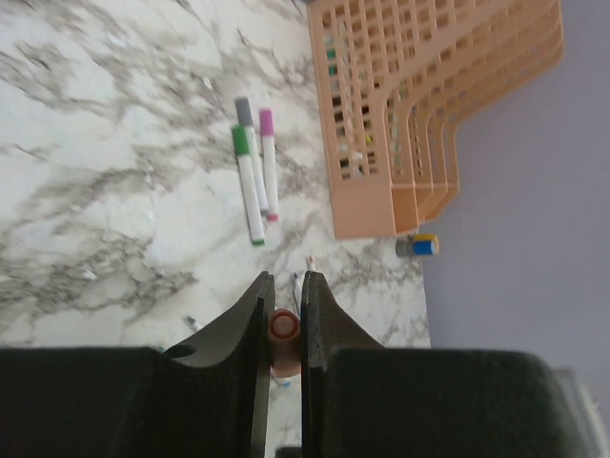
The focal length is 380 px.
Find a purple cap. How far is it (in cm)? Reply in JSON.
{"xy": [265, 114], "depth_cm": 40.5}
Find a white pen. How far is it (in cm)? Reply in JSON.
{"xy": [244, 114], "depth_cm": 38.0}
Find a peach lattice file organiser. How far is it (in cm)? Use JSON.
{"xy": [407, 67], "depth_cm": 43.4}
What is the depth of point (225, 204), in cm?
36.2
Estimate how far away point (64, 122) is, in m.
0.252
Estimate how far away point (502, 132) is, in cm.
68.4
